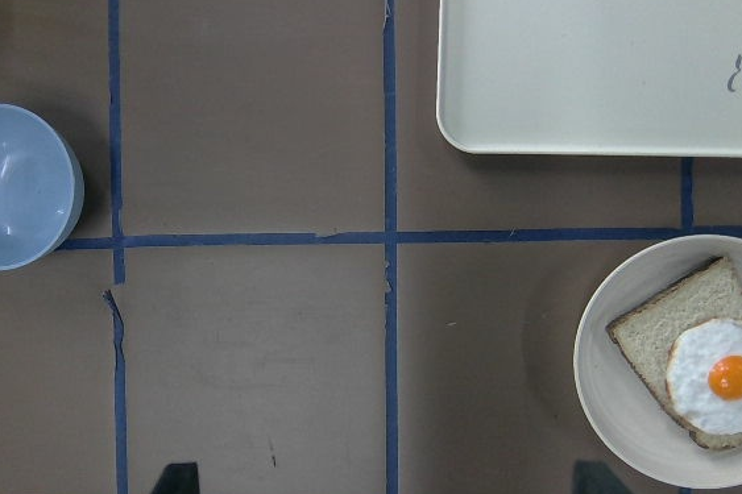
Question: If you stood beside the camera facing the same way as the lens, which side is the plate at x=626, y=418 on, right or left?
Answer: Right.

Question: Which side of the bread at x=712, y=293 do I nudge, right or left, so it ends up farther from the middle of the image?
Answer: Left.

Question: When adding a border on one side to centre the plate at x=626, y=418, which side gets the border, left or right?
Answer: Right.

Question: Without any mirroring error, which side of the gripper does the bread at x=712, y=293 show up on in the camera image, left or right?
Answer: Right.

